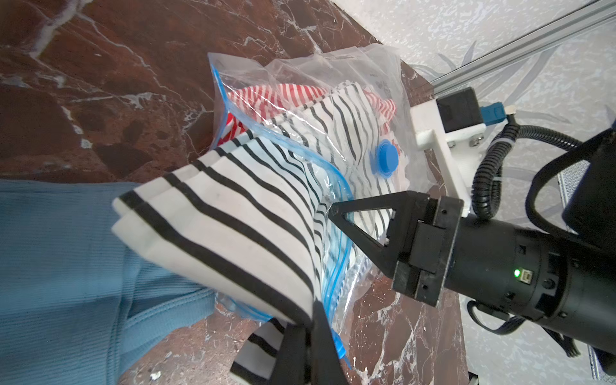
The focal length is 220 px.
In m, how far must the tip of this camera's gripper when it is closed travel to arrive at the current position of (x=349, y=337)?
0.23

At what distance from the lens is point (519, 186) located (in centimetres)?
50.1

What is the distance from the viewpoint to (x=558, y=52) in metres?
0.46

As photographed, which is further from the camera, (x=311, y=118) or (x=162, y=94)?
(x=311, y=118)

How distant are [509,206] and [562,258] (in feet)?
1.66

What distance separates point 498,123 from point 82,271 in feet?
0.98

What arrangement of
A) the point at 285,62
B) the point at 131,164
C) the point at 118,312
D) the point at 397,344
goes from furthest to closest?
the point at 397,344 → the point at 285,62 → the point at 131,164 → the point at 118,312

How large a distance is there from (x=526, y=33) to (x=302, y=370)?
745mm

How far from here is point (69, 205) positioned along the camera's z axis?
124 mm

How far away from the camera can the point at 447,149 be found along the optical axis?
164mm

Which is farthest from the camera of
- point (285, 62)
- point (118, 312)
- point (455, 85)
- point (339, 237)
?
point (455, 85)

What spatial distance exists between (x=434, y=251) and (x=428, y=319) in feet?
1.27

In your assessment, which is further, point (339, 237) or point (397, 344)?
point (397, 344)

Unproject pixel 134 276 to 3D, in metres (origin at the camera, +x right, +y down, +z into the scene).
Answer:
(-0.113, 0.052, 0.142)

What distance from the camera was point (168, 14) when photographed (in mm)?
189

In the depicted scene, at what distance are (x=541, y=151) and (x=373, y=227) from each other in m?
0.52

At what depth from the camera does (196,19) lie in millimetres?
204

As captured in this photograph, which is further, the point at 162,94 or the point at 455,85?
the point at 455,85

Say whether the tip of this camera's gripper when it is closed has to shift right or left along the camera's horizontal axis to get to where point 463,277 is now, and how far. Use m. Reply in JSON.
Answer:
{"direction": "right", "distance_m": 0.107}

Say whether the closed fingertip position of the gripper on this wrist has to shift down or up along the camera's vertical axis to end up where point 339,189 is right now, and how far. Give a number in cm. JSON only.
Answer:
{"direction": "up", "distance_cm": 5.2}

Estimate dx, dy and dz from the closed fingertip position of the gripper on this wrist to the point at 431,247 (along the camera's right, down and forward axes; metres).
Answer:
(0.078, -0.017, 0.041)

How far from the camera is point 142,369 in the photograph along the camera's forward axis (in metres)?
0.15

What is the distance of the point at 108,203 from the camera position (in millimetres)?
134

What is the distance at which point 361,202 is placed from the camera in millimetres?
200

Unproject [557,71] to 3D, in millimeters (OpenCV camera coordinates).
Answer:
(540, -242, 464)

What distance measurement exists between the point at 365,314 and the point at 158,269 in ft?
0.89

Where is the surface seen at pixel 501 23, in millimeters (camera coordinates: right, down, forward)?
(410, -330, 452)
